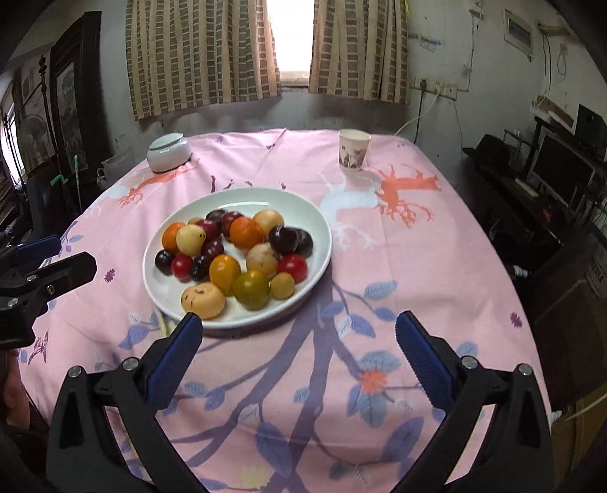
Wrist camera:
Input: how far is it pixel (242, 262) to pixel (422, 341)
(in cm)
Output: Looks like 25.1 centimeters.
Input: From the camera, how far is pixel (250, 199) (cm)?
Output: 37.8 centimeters or so.
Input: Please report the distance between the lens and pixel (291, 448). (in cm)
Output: I'd estimate 14.4 centimeters.
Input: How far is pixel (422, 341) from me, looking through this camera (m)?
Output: I'd say 0.081 meters.
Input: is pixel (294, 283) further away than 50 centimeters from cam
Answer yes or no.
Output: No
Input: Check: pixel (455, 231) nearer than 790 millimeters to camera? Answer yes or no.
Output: Yes
